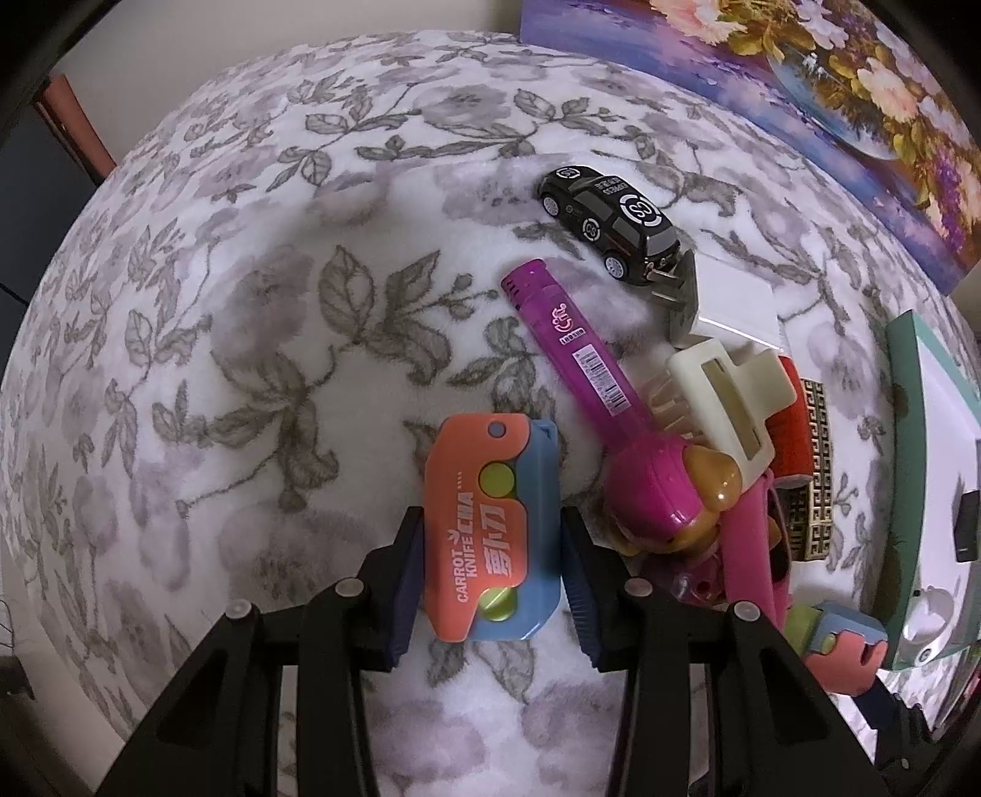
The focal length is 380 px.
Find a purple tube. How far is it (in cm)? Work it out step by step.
Position in the image: (567, 338)
Opposite edges: (556, 370), (601, 340)
Span in the image = √((601 - 556)² + (370 - 340)²) = 54 px
Physical span ≈ 2.0 cm
Distance from the camera = focal length × physical span / span in the image = 380 × 2.0 / 54 = 14.1 cm
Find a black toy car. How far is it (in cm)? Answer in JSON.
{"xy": [638, 244], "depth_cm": 13.0}
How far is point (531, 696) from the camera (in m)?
0.11
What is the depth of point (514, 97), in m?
0.19
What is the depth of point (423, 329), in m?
0.14
